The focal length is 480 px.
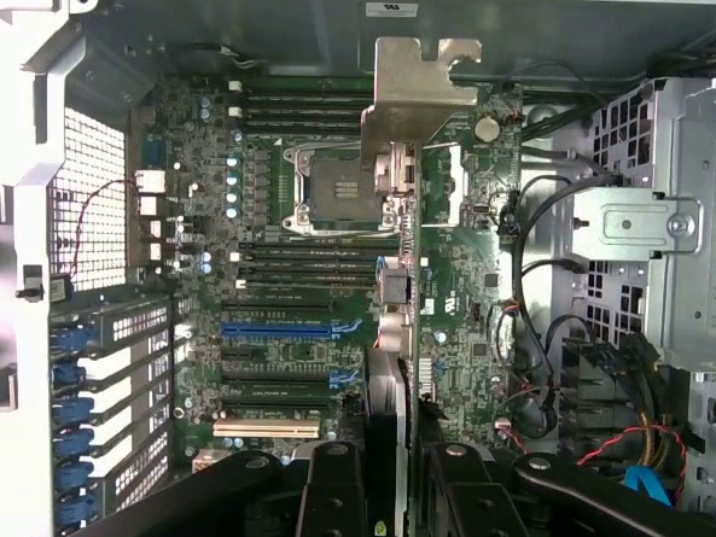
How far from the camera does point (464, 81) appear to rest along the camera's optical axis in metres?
0.383

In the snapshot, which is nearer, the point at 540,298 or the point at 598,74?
the point at 598,74

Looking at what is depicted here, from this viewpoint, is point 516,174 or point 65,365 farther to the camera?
point 516,174

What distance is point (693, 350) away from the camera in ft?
1.022

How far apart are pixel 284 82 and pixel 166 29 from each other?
10.4 centimetres

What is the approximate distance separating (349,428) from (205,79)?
34.5cm

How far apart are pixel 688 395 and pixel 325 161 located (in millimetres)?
311

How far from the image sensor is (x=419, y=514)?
0.123m

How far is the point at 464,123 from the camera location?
0.385 meters

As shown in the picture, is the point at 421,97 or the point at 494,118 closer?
the point at 421,97

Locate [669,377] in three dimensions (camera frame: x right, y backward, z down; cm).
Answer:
(20.8, -31.0, 7.3)

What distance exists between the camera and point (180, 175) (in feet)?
1.281

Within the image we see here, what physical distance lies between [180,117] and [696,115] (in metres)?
0.371

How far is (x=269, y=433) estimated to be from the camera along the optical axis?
15.34 inches

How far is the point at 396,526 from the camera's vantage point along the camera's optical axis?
0.124 meters

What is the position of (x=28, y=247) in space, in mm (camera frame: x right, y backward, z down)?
(-169, -244, -11)

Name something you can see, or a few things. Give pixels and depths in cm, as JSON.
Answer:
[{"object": "silver-grey metal bracket", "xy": [415, 89], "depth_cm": 10.9}, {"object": "gpu", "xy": [394, 374], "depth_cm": 14.3}]

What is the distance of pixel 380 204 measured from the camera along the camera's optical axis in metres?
0.387
